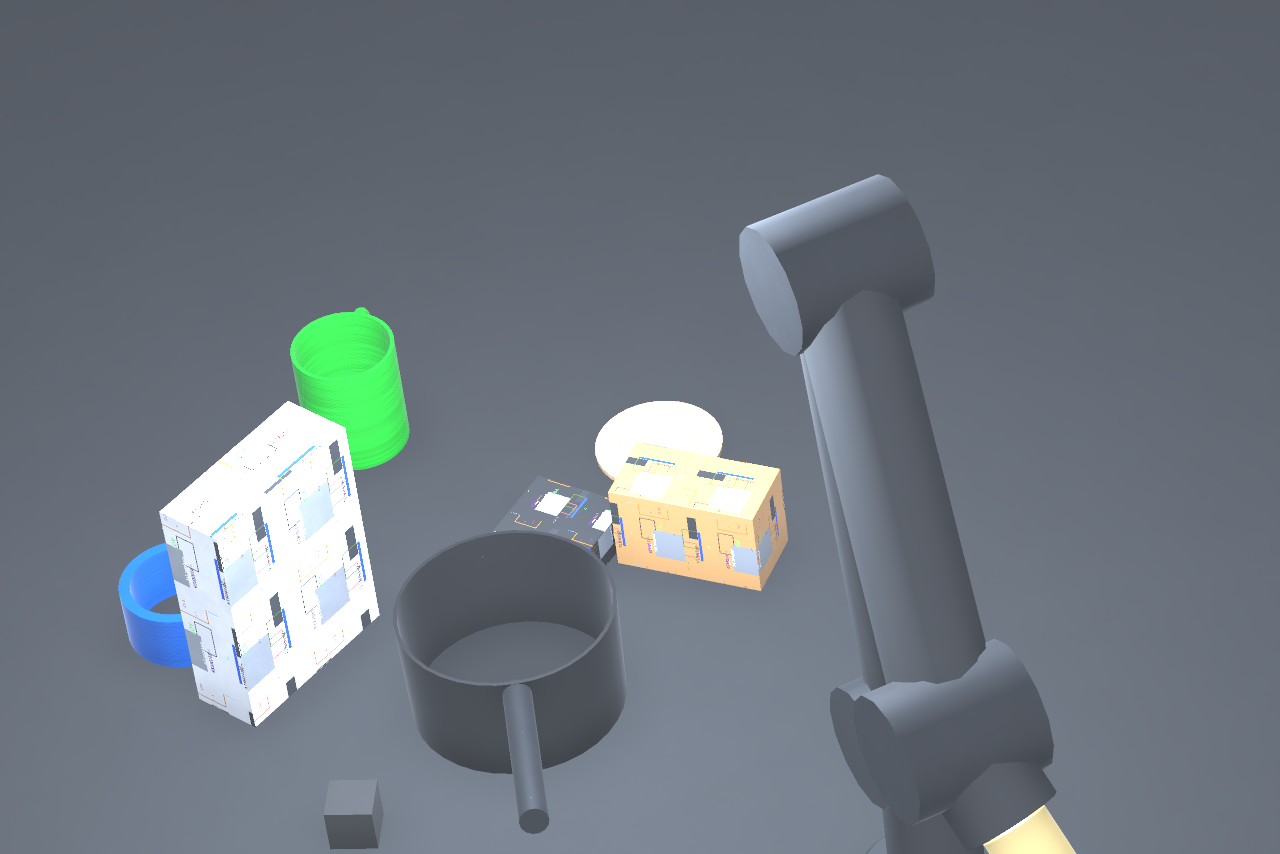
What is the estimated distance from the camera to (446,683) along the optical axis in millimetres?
4186

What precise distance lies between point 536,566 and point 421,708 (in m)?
0.155

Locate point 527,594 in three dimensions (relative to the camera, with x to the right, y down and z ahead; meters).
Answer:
(-0.087, 0.129, 4.335)

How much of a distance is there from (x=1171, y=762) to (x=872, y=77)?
0.874 meters

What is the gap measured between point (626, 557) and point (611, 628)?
0.184 metres

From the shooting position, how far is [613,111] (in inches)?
190.03

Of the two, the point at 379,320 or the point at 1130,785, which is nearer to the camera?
the point at 1130,785

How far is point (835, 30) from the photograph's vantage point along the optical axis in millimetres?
4880

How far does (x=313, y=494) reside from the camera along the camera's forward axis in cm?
425.1

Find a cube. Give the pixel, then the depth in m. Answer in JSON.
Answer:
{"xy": [353, 814], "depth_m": 4.169}

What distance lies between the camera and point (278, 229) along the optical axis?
475.3 centimetres

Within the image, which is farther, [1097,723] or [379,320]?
[379,320]

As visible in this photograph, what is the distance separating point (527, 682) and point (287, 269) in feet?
2.175

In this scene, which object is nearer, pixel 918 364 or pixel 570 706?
pixel 570 706

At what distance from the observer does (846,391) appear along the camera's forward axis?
3.714m

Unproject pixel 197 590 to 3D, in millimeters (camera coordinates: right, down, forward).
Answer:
(-333, 123, 4234)

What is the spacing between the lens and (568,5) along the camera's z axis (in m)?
4.946

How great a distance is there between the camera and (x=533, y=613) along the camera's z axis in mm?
4347
